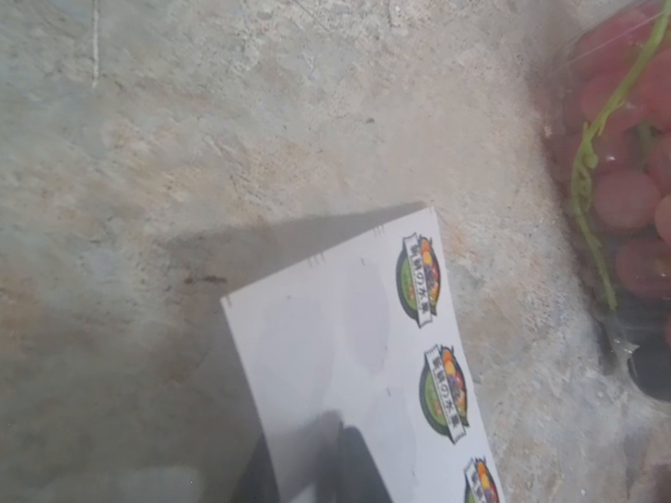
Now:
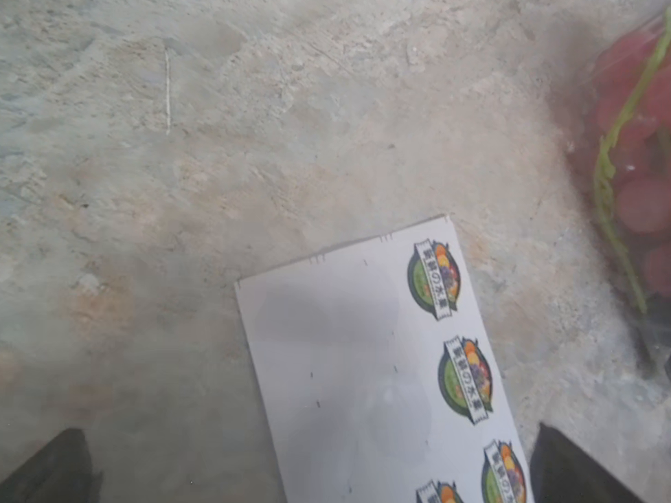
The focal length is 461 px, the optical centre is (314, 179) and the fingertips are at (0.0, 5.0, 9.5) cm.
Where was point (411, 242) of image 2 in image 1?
[400, 236]
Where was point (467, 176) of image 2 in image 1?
[448, 159]
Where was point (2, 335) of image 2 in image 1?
out of view
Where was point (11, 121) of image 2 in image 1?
out of view
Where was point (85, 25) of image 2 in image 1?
out of view
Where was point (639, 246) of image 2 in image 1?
[613, 240]
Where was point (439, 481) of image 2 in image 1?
out of view
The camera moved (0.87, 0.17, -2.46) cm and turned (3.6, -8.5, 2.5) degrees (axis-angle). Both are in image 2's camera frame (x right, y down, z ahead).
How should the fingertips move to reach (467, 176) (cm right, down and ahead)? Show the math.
Same point in image 1: (448, 159)
Lens distortion: small
With the camera's turn undone = (448, 159) rotated by (-3.6, 8.5, -2.5) degrees = (525, 180)
Disparity in x = 525 - 467 = 58 px
Pixels from centre = 525 - 314 = 211 px
Depth = (focal length * move right - pixels from centre * move ahead) / disparity = (461 * 0.87 - 211 * (-2.46)) / 58 = (401.07 - (-519.06)) / 58 = 920.13 / 58 = 15.9 cm
Right of the camera = (x - centre x) * depth / focal length = (467 - 314) * 15.9 / 461 = 5.3 cm
Down from the camera = (y - centre y) * depth / focal length = (176 - 179) * 15.9 / 461 = -0.1 cm
From the fingertips = (right, down, depth) - fingertips = (5.3, -0.1, 15.9) - (0.0, 5.0, 9.5) = (5.3, -5.1, 6.4) cm
Between the fingers? no
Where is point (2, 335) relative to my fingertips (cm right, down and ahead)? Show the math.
Same point in image 1: out of view, so can't triangulate
Estimated depth: about 10.0 cm
Right of the camera: about -6.7 cm
Down from the camera: about 3.1 cm
From the fingertips = (right, down, depth) - fingertips = (-6.7, 3.1, 10.0) - (0.0, 5.0, 9.5) = (-6.7, -1.9, 0.5) cm
Between the fingers? no
